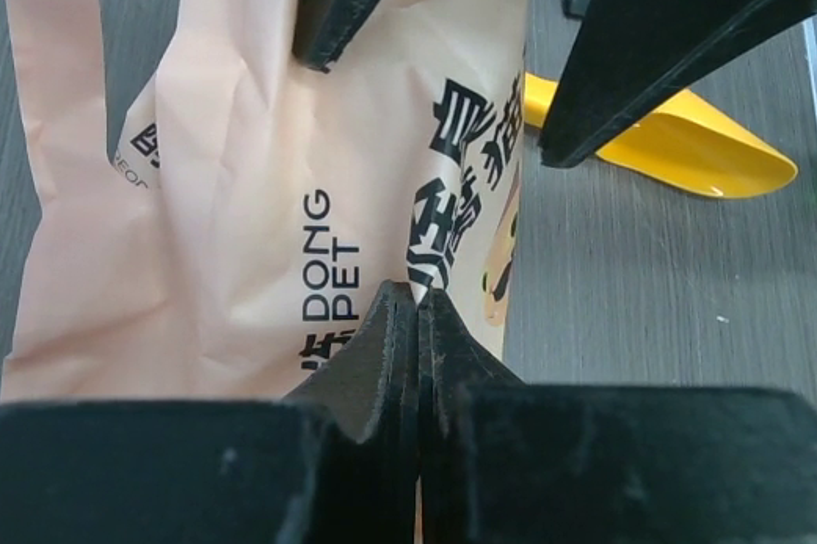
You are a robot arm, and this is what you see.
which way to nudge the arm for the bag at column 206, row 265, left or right left
